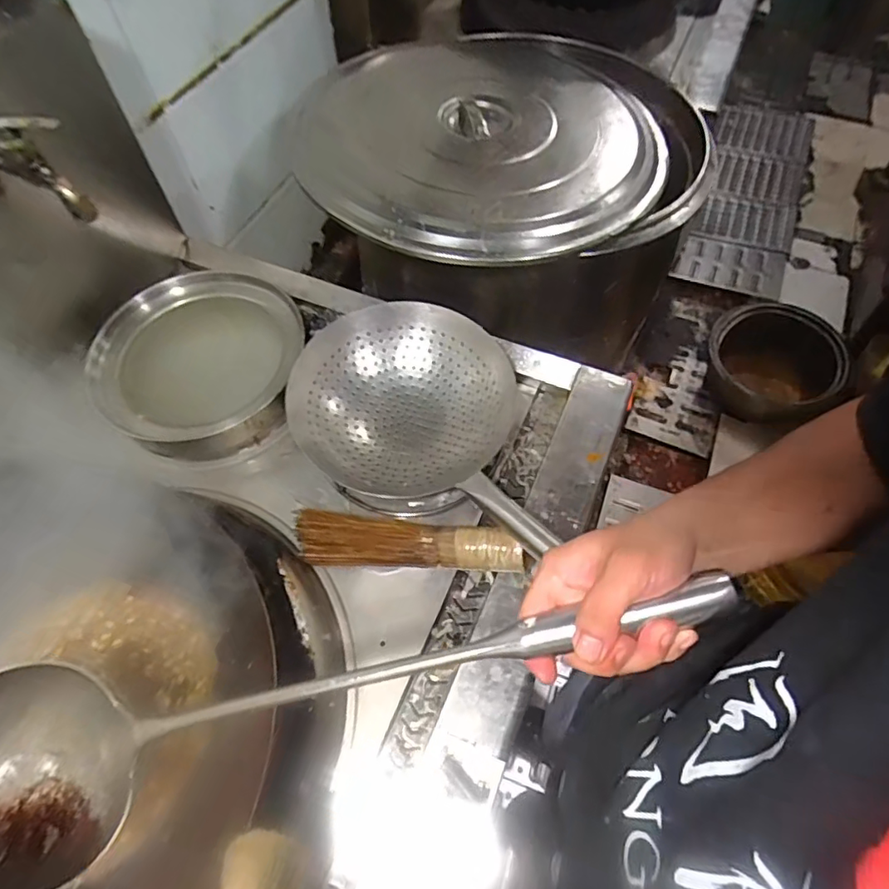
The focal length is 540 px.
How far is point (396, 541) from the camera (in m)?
0.627
